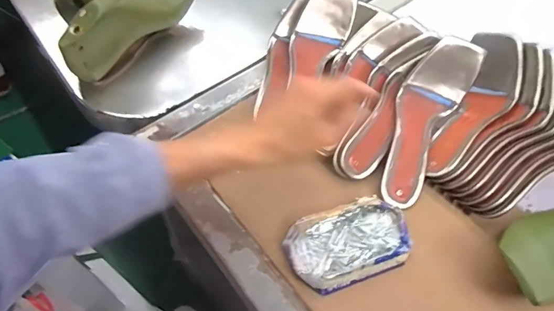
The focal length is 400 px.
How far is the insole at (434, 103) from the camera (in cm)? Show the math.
Edge pixels: (461, 38), (384, 200)
Actual span ~ 22.9 cm
Span in the image = sqrt((461 - 384)**2 + (200 - 38)**2) = 179 px
Distance = focal length * actual span / span in the image = 400 * 22.9 / 179 = 51.2 cm
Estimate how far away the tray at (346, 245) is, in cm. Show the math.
Edge pixels: (289, 264), (404, 219)
Actual span ~ 13.5 cm
Span in the image = sqrt((404 - 289)**2 + (264 - 219)**2) = 123 px
Distance = focal length * actual span / span in the image = 400 * 13.5 / 123 = 43.9 cm
